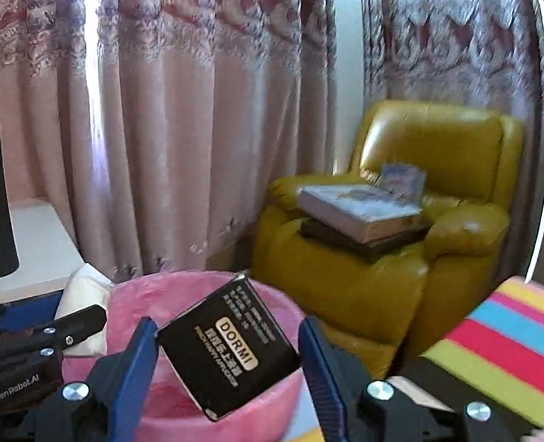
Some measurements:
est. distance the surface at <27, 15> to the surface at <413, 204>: 144 centimeters
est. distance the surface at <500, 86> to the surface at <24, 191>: 202 centimeters
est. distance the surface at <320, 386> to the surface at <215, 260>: 135 centimeters
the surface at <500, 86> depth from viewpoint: 133 centimeters
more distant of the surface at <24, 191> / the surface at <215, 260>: The surface at <215, 260>
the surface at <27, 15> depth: 63 centimeters
